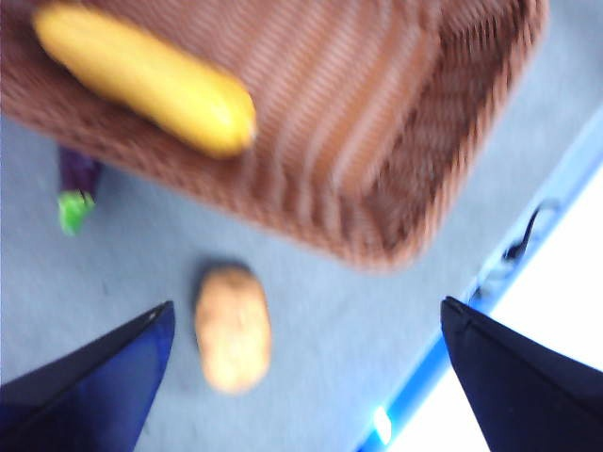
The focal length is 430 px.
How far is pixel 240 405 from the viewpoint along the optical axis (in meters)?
0.365

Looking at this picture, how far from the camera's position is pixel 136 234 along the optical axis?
36.0 centimetres

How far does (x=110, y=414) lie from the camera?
7.0cm

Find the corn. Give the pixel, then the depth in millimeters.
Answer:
[142, 77], 270 millimeters

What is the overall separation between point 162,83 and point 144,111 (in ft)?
0.079

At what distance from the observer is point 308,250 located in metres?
0.378

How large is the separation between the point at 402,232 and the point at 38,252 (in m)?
0.293

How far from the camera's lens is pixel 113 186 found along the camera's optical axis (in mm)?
359

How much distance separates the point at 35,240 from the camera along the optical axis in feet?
1.158

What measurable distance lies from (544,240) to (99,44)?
1.318 ft

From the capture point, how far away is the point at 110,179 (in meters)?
0.359

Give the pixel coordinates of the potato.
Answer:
[232,327]

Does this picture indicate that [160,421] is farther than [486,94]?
No

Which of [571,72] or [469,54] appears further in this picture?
[571,72]

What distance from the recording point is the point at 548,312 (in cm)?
40.5

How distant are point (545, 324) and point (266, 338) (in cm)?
26.6

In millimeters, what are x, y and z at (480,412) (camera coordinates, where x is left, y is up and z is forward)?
(-32, -35, 81)

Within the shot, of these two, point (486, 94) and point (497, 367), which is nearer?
point (497, 367)

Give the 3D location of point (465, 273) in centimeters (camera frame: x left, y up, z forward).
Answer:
(-14.4, -4.3, 39.2)
